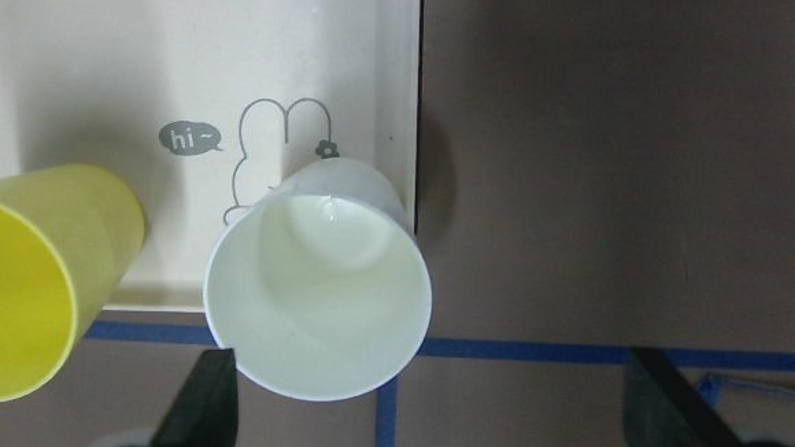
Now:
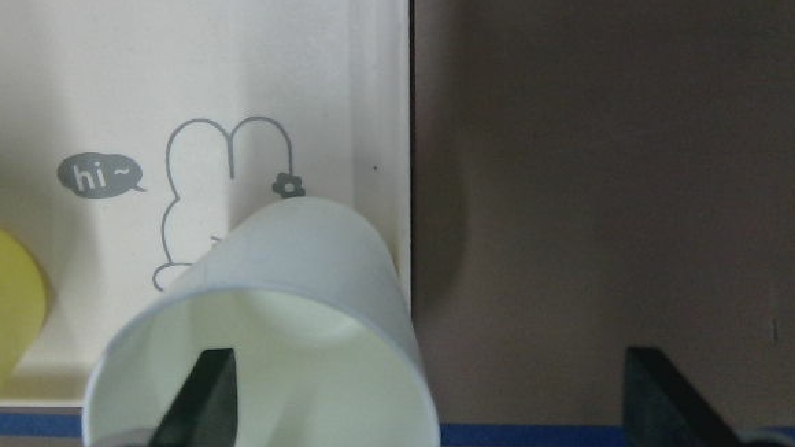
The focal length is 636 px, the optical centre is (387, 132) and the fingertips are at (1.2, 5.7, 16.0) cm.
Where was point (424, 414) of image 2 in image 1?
[425, 296]
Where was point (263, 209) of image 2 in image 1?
[308, 165]
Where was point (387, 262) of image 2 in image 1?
[398, 206]
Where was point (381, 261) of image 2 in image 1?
[394, 204]
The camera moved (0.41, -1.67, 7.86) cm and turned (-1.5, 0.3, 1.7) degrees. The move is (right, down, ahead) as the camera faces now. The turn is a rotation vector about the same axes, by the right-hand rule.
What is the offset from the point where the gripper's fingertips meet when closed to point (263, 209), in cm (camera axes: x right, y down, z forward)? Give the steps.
In image 1: (308, 165)
Lens distortion: small
Corrected for the turn = (308, 165) rotated by (1.5, -0.3, -1.7) degrees = (305, 151)
Shift in y = 151 - 209 = -58 px
Pixels from centre = 151 - 132 = 19 px
Depth = (focal length × move down - pixels from centre × move ahead) / shift = (636 × (-1.67) - 19 × 7.86) / (-58) = (-1062.12 - 149.34) / (-58) = -1211.46 / (-58) = 20.9 cm
Right of the camera = (x - centre x) × depth / focal length = (263 - 387) × 20.9 / 636 = -4.1 cm
Down from the camera = (y - centre y) × depth / focal length = (209 - 132) × 20.9 / 636 = 2.5 cm
From the fingertips = (right, down, depth) - fingertips = (-4.1, 2.5, 20.9) - (1.2, 5.7, 16.0) = (-5.3, -3.2, 4.9) cm
If I closed now, would that point be between the fingertips? no
